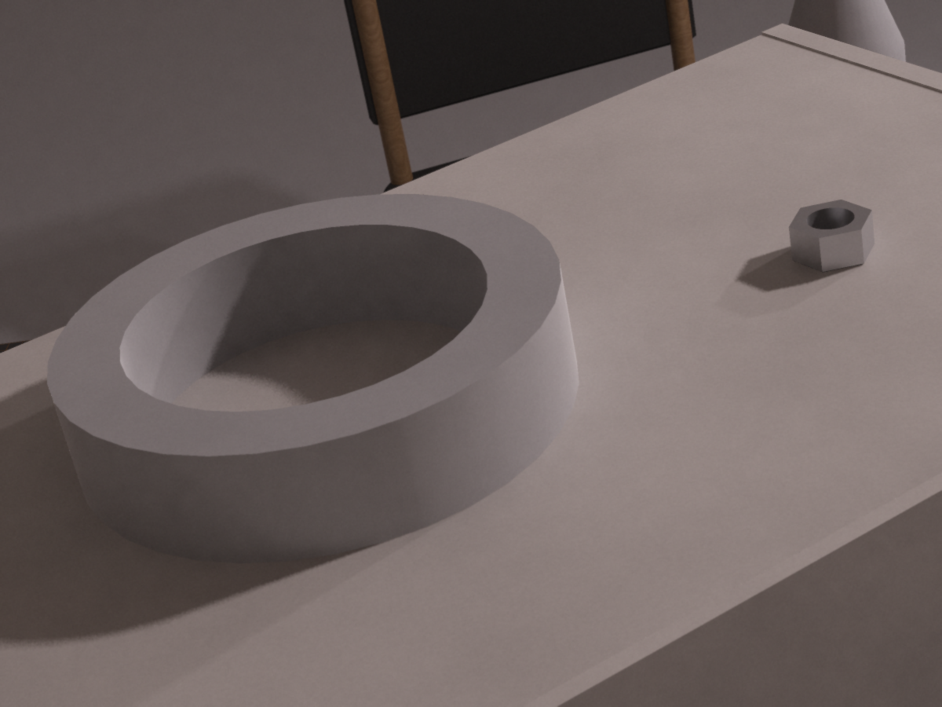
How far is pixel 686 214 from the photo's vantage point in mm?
454

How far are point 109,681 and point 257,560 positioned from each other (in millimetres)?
38

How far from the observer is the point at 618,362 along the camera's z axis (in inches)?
15.75

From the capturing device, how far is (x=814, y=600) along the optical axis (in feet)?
1.09

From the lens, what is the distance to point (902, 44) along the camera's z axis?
0.93 m

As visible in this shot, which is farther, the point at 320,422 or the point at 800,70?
the point at 800,70

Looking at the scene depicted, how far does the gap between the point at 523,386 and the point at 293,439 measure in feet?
0.15

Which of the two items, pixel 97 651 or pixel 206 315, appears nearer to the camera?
pixel 97 651

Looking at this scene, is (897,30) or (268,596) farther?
(897,30)

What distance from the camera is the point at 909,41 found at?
3.67m

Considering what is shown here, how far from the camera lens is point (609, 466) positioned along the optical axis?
0.37 metres

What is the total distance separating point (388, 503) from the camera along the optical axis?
1.165 feet

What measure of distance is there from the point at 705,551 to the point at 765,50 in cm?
23.1

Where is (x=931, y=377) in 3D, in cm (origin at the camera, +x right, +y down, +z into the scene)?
(8.9, 0.5, 37.4)

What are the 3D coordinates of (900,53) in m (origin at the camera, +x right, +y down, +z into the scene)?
(0.207, -0.144, 0.930)

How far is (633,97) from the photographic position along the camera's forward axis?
0.52 meters
